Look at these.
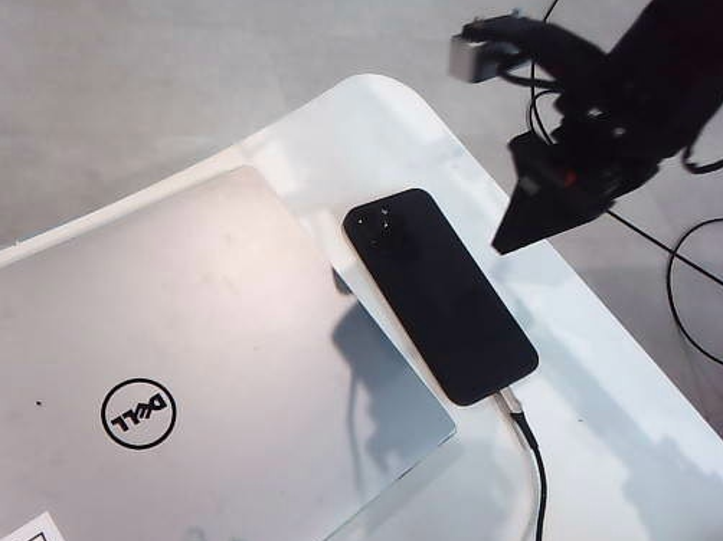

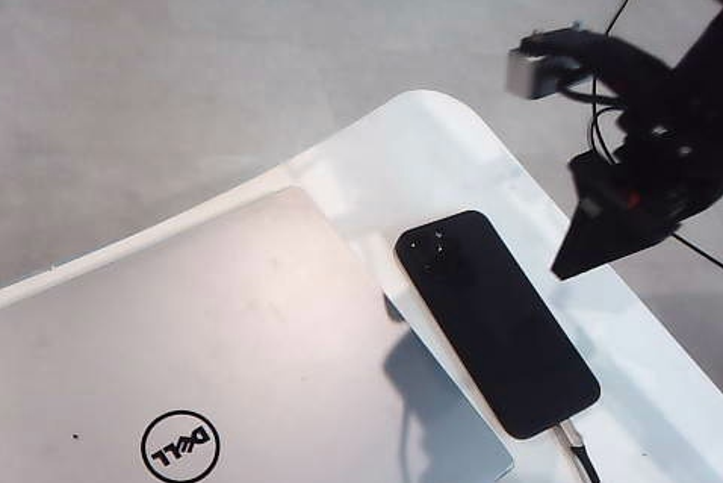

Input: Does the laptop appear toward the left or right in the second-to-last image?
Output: left
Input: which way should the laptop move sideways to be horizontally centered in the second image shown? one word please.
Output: right
